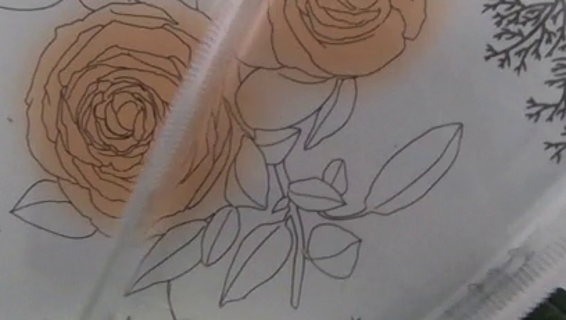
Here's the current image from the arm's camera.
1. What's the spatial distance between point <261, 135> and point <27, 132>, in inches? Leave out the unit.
1.7
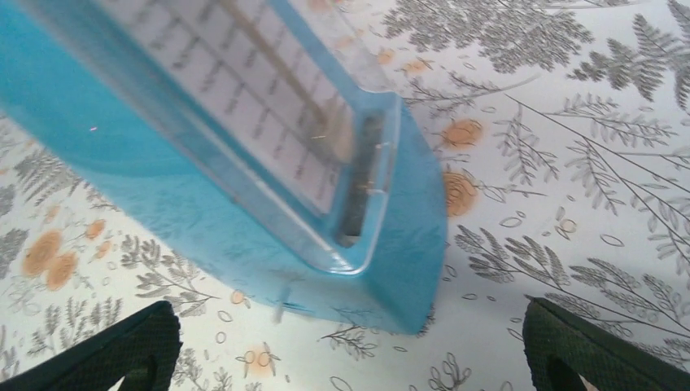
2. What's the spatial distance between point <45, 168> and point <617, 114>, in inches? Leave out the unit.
19.0
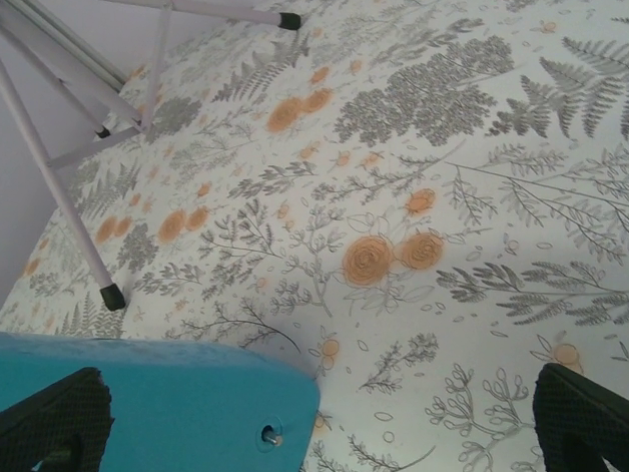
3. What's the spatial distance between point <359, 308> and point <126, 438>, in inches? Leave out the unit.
6.2
